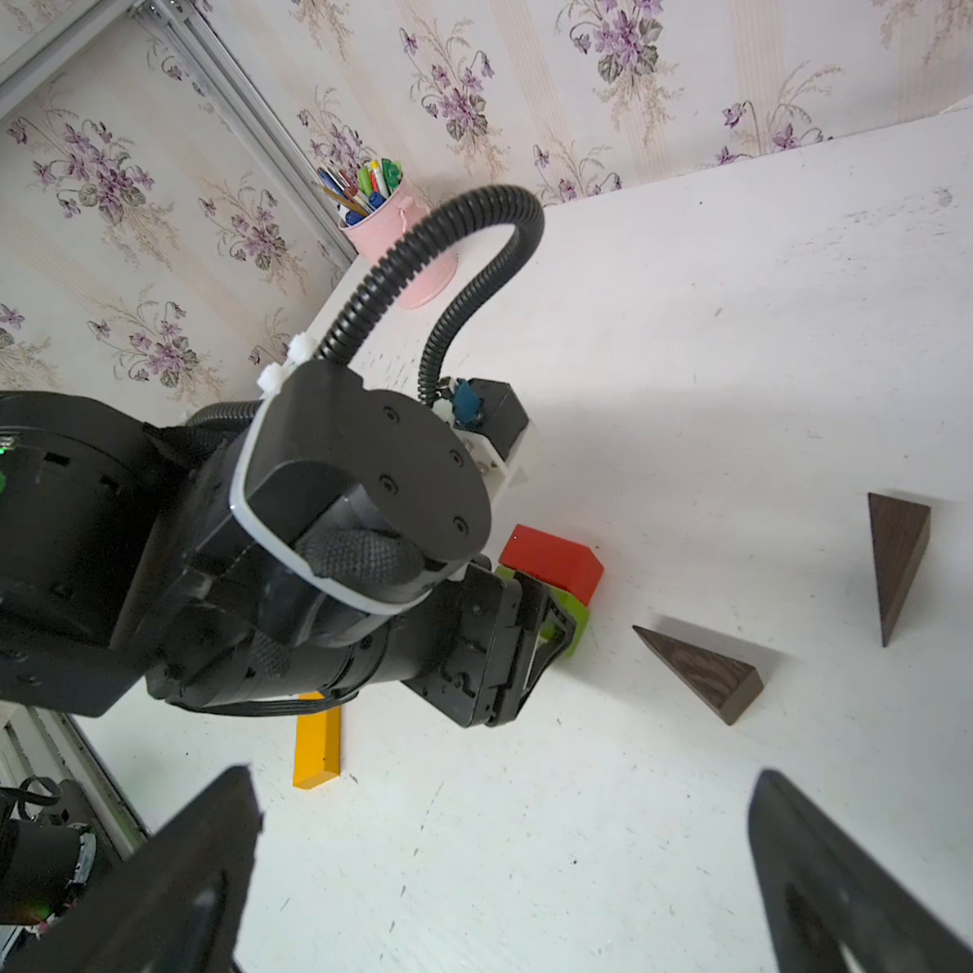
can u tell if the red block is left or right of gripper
right
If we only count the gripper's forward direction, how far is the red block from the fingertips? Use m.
0.229 metres
